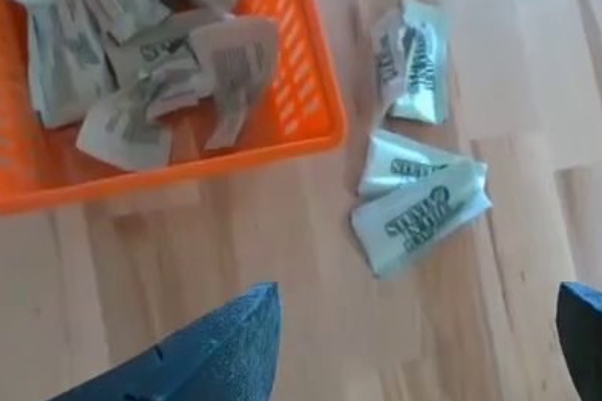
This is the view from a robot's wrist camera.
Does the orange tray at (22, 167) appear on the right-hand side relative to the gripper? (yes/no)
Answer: no
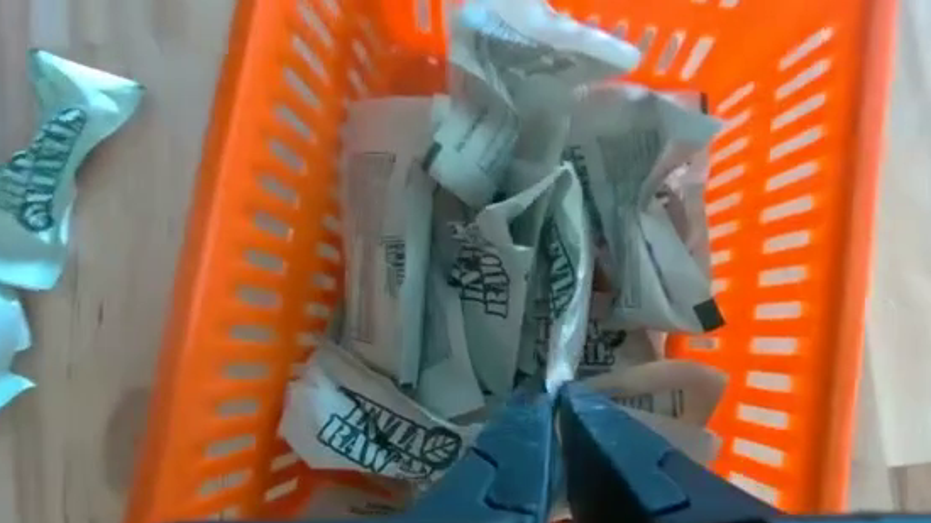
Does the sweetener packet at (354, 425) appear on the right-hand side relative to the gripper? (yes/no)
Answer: no
